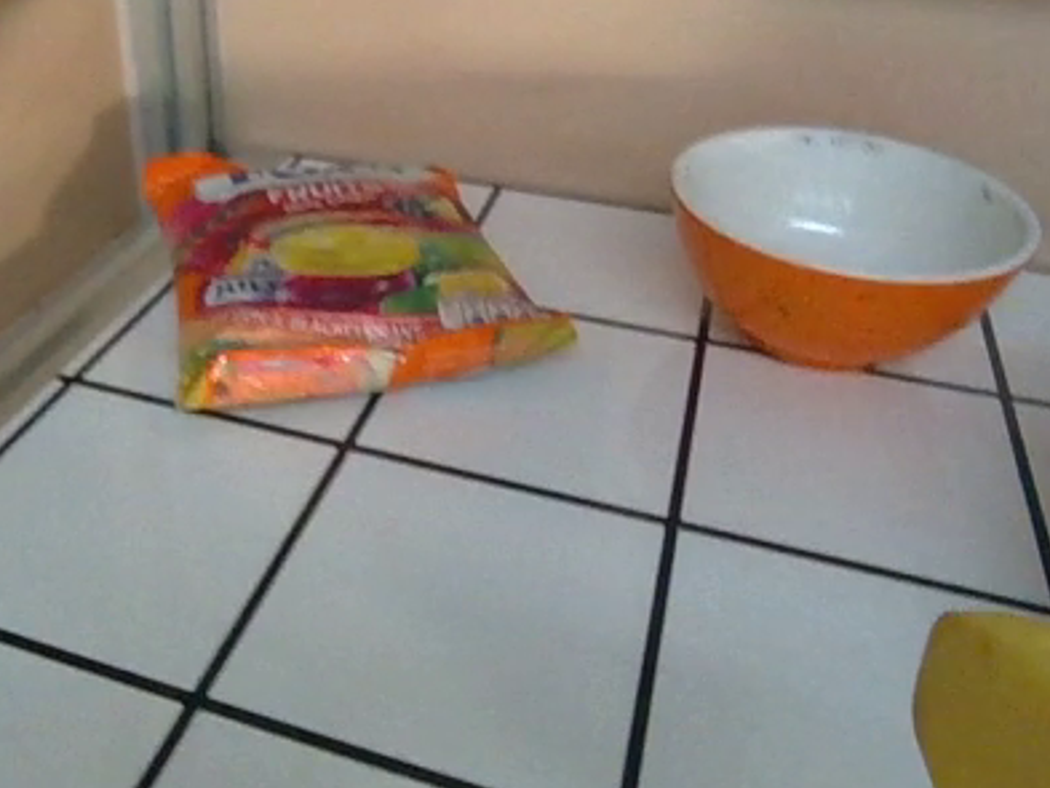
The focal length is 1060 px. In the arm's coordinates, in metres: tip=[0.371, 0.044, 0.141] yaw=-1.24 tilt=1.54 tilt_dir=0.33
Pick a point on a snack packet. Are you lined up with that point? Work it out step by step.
Snack packet: at (337, 279)
Going straight down, the gripper lands: below the image
Gap right in the image ≈ -0.011 m
Gap up in the image ≈ 0.248 m
Image right, in the arm's axes = (cos(yaw), sin(yaw)) = (cos(-1.24), sin(-1.24)) = (0.325, -0.946)
Image up, in the arm's axes = (-sin(yaw), cos(yaw)) = (0.946, 0.325)
Move = gap right * image right + gap up * image up = -0.011 * (0.325, -0.946) + 0.248 * (0.946, 0.325) = (0.231, 0.091) m
Target = tip + move = (0.371, 0.044) + (0.231, 0.091) = (0.602, 0.135) m
Distance to move = sqrt(0.231^2 + 0.091^2) = 0.248 m
Lined up (within 0.02 m)? 0.248 >= 0.02, so no
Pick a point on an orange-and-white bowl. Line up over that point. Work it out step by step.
Orange-and-white bowl: at (850, 244)
Going straight down, the gripper lands: below the image
Gap right in the image ≈ 0.176 m
Gap up in the image ≈ 0.282 m
Image right, in the arm's axes = (cos(yaw), sin(yaw)) = (cos(-1.24), sin(-1.24)) = (0.325, -0.946)
Image up, in the arm's axes = (-sin(yaw), cos(yaw)) = (0.946, 0.325)
Move = gap right * image right + gap up * image up = 0.176 * (0.325, -0.946) + 0.282 * (0.946, 0.325) = (0.324, -0.075) m
Target = tip + move = (0.371, 0.044) + (0.324, -0.075) = (0.695, -0.031) m
Distance to move = sqrt(0.324^2 + (-0.075)^2) = 0.333 m
Lined up to begin with (within 0.02 m)? 0.333 >= 0.02, so no
